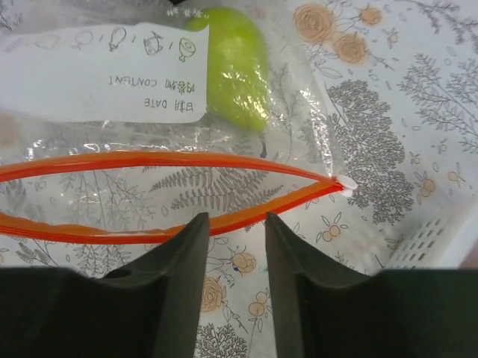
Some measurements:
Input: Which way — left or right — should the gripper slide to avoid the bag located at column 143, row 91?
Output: Right
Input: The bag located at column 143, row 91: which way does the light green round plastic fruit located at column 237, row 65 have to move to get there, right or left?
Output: Left
